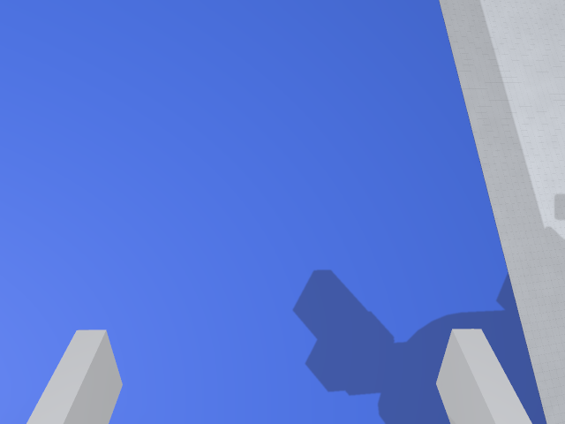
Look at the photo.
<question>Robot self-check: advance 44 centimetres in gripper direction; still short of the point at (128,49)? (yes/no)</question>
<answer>no</answer>
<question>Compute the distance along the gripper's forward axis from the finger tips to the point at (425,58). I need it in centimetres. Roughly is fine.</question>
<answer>about 22 centimetres</answer>
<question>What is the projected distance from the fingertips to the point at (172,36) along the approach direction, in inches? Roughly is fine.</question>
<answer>about 7 inches</answer>
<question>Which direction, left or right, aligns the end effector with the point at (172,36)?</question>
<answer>left</answer>
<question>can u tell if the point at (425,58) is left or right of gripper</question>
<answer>right</answer>
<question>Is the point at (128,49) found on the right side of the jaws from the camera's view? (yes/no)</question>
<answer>no</answer>
